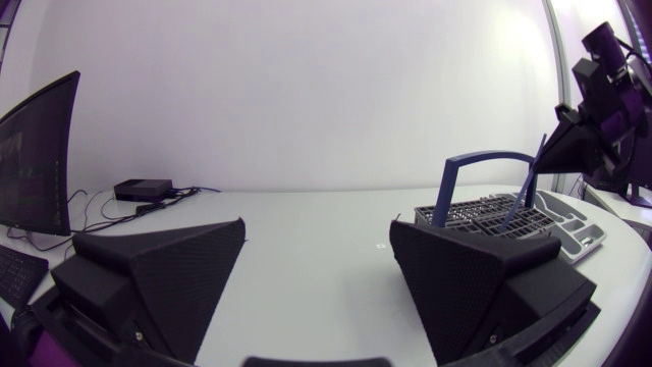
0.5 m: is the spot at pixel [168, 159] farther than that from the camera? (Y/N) Y
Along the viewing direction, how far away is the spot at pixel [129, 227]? Looks like 45.8 cm.
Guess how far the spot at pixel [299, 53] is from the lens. It's about 70.6 cm away.
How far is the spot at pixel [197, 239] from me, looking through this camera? I'd estimate 6.3 cm.
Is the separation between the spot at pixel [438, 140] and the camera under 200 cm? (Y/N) Y
